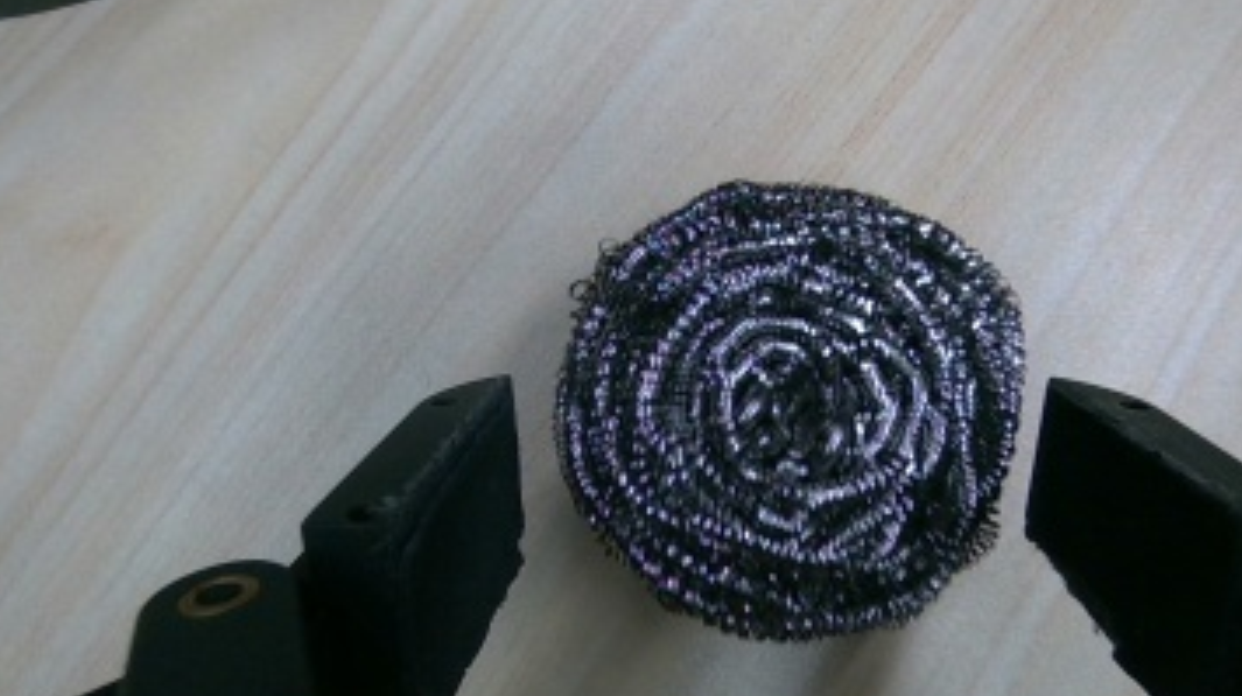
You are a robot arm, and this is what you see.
For the scourer, the width is 5 cm.
The estimated depth of the scourer from the camera is 8 cm.
